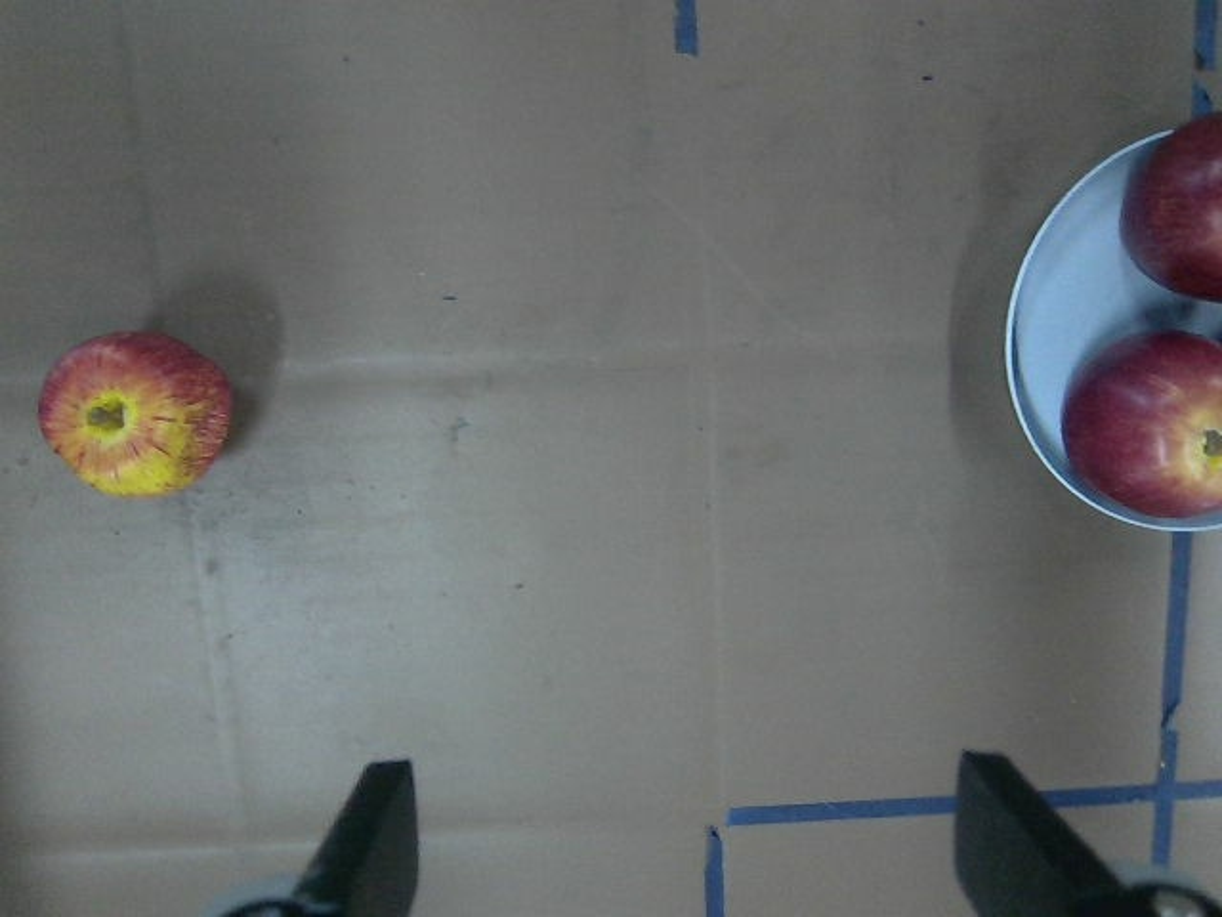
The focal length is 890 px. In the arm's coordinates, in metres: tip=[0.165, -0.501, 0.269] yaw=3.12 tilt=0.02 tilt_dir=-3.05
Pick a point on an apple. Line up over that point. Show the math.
Apple: pixel (134, 405)
Where the gripper would land: (632, 522)
Error right in the image ≈ -0.203 m
Error up in the image ≈ 0.066 m
Image right, in the arm's axes = (cos(yaw), sin(yaw)) = (cos(3.12), sin(3.12)) = (-1.000, 0.022)
Image up, in the arm's axes = (-sin(yaw), cos(yaw)) = (-0.022, -1.000)
Move = error right × image right + error up × image up = -0.203 × (-1.000, 0.022) + 0.066 × (-0.022, -1.000) = (0.202, -0.070) m
Target = tip + move = (0.165, -0.501) + (0.202, -0.070) = (0.367, -0.571) m
Distance to move = √(0.202² + (-0.070)²) = 0.214 m
Already lined up (within 0.02 m)? 0.214 ≥ 0.02, so no
